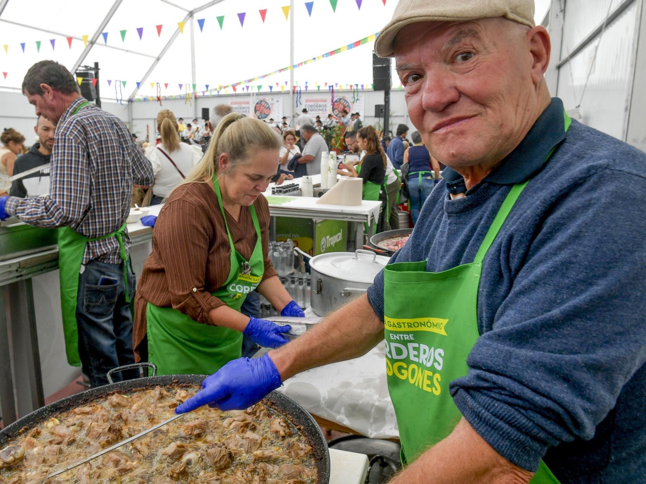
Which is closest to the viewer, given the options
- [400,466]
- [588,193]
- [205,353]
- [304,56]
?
[588,193]

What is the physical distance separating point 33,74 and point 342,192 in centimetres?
258

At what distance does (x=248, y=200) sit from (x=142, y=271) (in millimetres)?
662

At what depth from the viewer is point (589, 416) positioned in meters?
0.65

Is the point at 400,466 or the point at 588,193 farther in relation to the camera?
the point at 400,466

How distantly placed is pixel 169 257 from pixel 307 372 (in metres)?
0.81

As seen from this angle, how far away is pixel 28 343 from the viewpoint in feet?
9.40

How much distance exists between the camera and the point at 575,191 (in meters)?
0.74

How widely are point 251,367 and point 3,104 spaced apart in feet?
60.6

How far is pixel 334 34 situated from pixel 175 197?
14623 millimetres

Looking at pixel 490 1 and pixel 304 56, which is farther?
pixel 304 56

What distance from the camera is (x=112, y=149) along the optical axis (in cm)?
280

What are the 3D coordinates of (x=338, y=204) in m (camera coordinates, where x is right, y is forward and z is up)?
(0.15, 4.30, 0.36)

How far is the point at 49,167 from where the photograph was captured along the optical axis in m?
2.66

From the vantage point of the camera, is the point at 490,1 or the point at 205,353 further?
the point at 205,353

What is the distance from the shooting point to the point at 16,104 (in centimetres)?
1575

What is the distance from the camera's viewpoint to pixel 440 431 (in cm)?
99

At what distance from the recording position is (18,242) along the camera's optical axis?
2.61m

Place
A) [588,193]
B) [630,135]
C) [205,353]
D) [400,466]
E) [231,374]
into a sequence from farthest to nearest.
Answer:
1. [630,135]
2. [205,353]
3. [400,466]
4. [231,374]
5. [588,193]

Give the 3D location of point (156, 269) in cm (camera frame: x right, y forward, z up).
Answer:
(-80, 213, -13)

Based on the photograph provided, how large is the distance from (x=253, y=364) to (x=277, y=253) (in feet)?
8.44

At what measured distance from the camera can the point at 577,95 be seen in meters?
5.24

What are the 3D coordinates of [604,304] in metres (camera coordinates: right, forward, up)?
(0.40, 0.65, -0.09)
